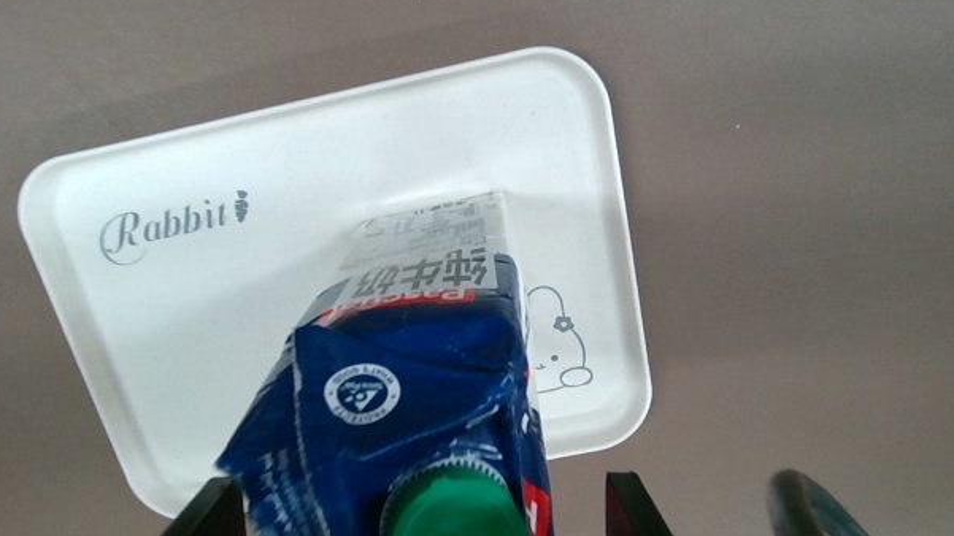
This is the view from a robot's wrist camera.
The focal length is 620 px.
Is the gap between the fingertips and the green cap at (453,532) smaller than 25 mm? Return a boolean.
False
